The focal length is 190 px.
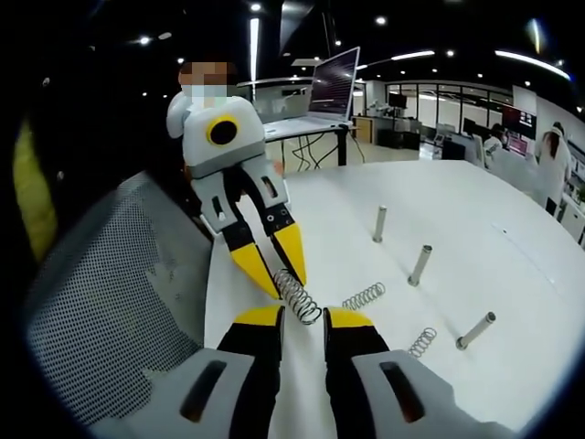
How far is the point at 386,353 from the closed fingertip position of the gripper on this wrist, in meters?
0.076

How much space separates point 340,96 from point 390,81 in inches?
259.46

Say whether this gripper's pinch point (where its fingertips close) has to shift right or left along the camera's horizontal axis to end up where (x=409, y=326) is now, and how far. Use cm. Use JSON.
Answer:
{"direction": "right", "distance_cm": 11.3}

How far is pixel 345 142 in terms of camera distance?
2.286 feet

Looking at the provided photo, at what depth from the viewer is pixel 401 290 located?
8.02 inches

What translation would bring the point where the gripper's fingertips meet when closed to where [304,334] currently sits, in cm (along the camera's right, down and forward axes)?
(0.1, 5.0, 4.8)

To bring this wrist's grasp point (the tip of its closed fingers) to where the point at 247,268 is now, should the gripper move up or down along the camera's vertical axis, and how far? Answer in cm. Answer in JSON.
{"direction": "up", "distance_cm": 2.9}

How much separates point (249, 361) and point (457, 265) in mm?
303

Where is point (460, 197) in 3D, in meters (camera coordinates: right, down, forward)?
(0.445, -0.074, 0.398)

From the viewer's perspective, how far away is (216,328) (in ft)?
0.585

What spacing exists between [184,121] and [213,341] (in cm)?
21.8

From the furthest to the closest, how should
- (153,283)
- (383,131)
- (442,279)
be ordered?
(383,131), (442,279), (153,283)

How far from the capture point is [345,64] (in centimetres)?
41.6

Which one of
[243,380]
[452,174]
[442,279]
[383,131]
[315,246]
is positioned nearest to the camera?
[243,380]

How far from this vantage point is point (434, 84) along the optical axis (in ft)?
11.751

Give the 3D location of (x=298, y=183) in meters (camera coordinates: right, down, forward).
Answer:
(-0.004, -0.107, 0.509)

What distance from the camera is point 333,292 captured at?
8.54 inches

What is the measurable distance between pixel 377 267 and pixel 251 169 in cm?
19.7

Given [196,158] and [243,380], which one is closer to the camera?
[243,380]

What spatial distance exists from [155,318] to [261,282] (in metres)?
0.145

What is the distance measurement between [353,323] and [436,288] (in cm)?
19.0

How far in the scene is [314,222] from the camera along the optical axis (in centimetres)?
34.5

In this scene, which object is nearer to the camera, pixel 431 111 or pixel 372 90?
pixel 431 111

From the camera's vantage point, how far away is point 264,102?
4.995 m

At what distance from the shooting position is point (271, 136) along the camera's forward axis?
1.462 ft

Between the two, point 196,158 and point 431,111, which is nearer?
point 196,158

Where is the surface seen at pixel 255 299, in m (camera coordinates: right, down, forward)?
(-0.053, 0.090, 0.214)
